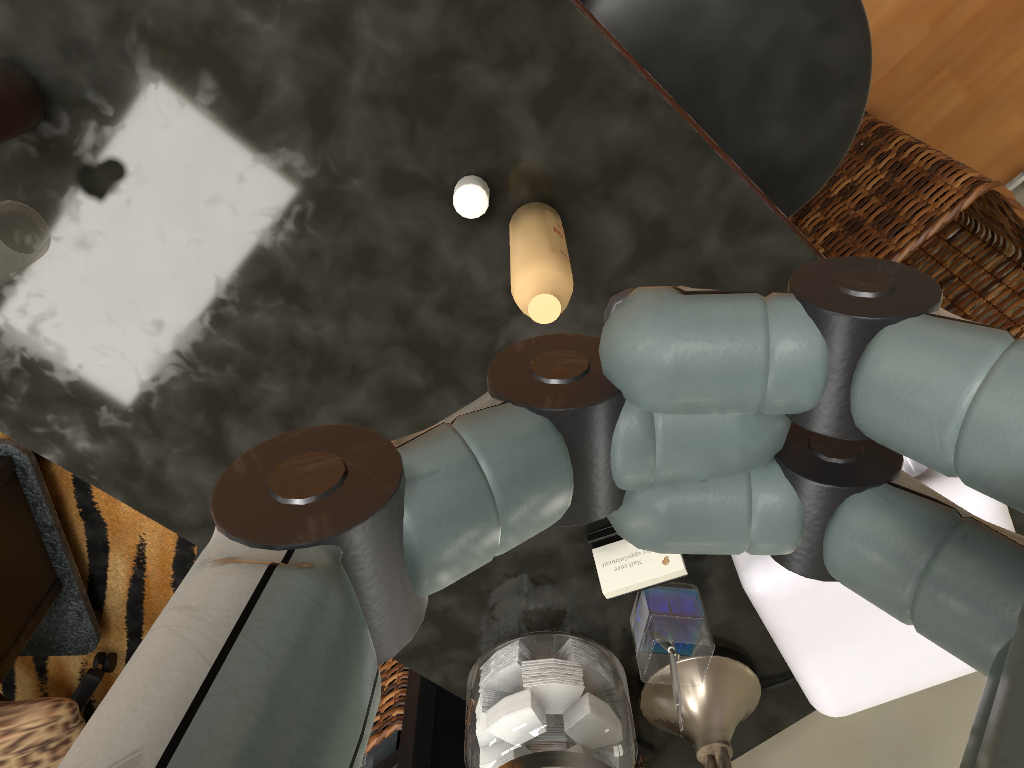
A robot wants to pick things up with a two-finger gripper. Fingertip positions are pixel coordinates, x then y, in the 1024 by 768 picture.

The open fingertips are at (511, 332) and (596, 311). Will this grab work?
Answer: No

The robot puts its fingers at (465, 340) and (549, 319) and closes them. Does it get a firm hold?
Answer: No

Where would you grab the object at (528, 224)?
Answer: [[481, 296], [602, 268]]

